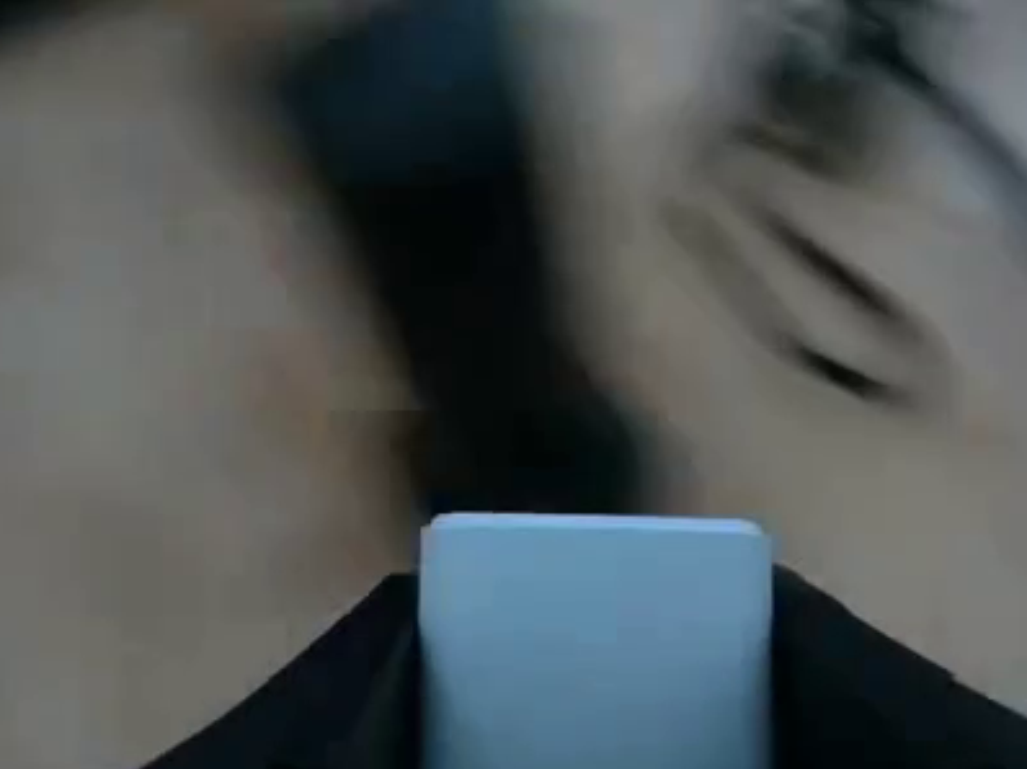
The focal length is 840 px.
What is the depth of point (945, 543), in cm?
23.3
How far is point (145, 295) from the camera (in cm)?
35.8
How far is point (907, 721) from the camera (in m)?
0.066
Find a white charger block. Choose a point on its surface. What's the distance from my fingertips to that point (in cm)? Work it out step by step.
Where the fingertips would meet: at (583, 608), depth ≈ 10.9 cm
White charger block: at (592, 615), depth ≈ 8.7 cm
Ahead = object depth - fingertip depth = 8.7 - 10.9 = -2.2 cm
Right of the fingertips ≈ -0.1 cm
Down from the fingertips ≈ -0.3 cm
Total distance = √(ahead² + right² + down²) = √((-2.2)² + (-0.1)² + (-0.3)²) = 2.2 cm
